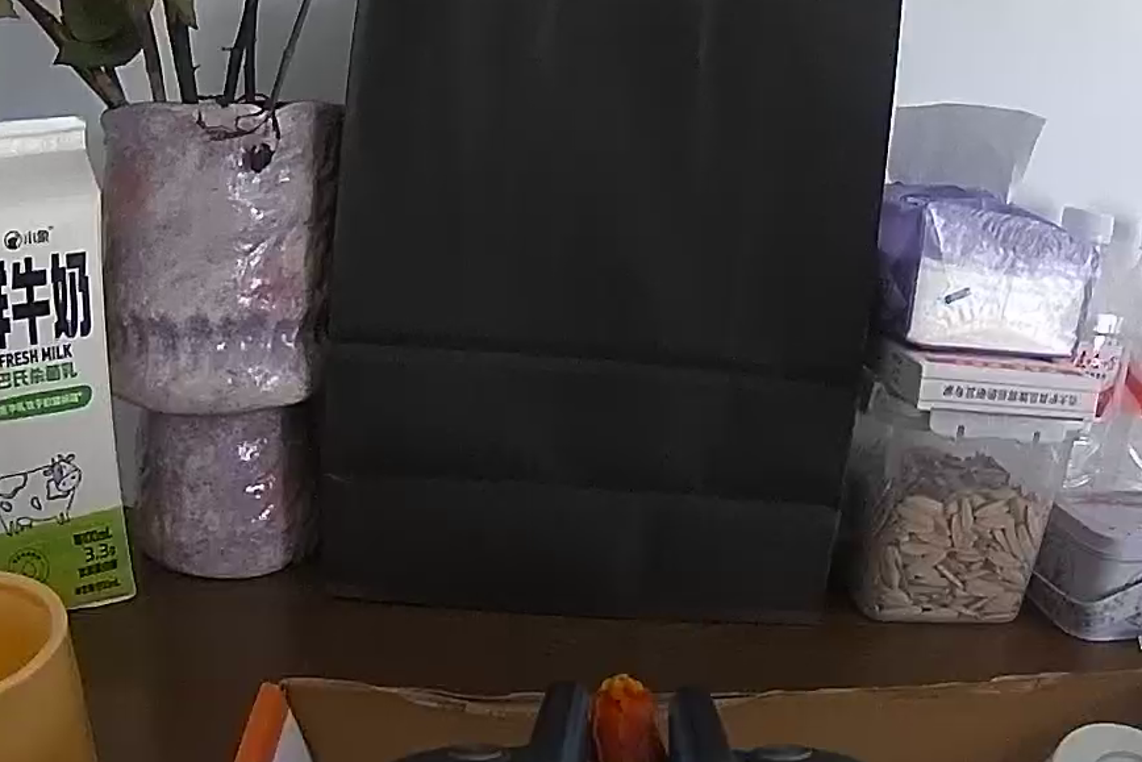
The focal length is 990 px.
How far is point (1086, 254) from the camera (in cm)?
43.1
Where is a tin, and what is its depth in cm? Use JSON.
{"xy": [1132, 570], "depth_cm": 47.9}
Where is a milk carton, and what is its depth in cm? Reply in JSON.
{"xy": [40, 366], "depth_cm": 37.9}
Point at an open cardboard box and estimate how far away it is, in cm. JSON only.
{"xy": [901, 710], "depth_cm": 30.3}
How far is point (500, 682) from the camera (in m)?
0.423
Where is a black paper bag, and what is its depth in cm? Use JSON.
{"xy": [612, 274], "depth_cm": 44.3}
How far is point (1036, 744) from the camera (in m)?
0.318
